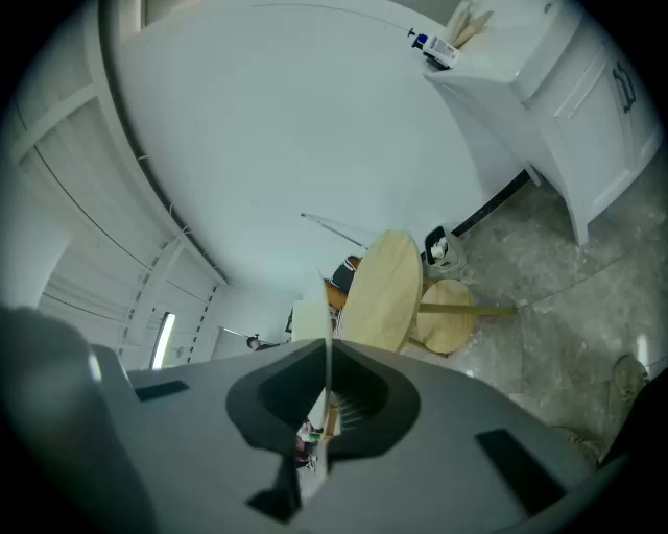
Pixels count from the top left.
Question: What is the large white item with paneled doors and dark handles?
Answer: A cabinet

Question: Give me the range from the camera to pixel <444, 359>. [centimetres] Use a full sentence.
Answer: The image puts pixel <444, 359> at a depth of 81.1cm.

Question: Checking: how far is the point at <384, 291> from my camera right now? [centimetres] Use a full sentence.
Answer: Looking through the camera, the point at <384, 291> is about 51.4cm away.

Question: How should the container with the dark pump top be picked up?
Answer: Keep it upright and grip its body gently.

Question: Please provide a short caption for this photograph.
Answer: A wide-angle gripper view shows a white-walled room with pale wooden furniture and a white cabinet.

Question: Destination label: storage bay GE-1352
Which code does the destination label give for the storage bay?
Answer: GE-1352

